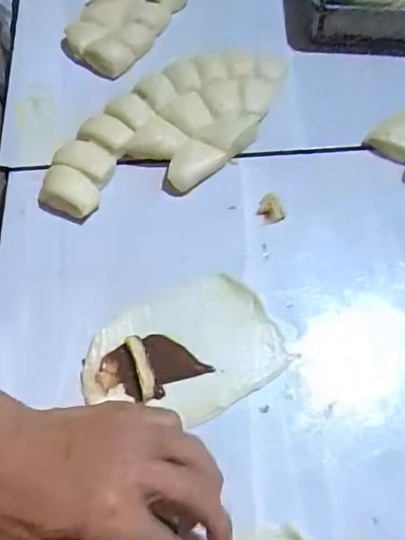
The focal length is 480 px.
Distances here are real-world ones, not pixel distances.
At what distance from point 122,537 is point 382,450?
18.5 centimetres

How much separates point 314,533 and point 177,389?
0.125m

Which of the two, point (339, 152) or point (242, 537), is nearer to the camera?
point (242, 537)

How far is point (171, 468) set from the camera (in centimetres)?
26.5

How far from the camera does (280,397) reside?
34.5 cm

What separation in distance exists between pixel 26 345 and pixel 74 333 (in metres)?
0.049

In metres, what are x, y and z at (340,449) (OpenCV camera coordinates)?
(0.095, 0.123, 0.333)

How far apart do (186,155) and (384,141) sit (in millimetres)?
186

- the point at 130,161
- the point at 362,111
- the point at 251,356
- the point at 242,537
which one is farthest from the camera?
the point at 362,111

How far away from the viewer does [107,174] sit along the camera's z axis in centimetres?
41.4

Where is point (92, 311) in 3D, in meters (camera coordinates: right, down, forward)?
(-0.113, 0.042, 0.494)

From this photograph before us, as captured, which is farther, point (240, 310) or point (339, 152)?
point (339, 152)

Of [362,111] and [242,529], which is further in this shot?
[362,111]

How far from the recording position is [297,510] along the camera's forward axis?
313 mm

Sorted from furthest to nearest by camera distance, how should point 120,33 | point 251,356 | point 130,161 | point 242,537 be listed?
point 120,33
point 130,161
point 251,356
point 242,537

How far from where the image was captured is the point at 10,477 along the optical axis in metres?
0.255

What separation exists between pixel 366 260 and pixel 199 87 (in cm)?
22.6

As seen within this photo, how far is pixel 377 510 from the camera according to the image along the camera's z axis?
316 millimetres

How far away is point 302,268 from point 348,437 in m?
0.132

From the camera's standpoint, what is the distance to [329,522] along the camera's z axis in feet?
1.023

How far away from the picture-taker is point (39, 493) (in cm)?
24.9

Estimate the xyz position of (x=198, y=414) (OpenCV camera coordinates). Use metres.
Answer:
(-0.003, 0.100, 0.338)

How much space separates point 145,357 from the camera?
1.162ft
